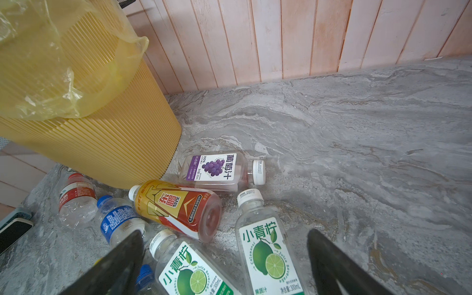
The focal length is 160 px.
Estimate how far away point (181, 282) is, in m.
0.210
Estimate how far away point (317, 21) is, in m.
0.375
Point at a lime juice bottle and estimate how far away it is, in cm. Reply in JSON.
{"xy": [269, 259], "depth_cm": 19.8}
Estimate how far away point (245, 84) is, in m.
0.491
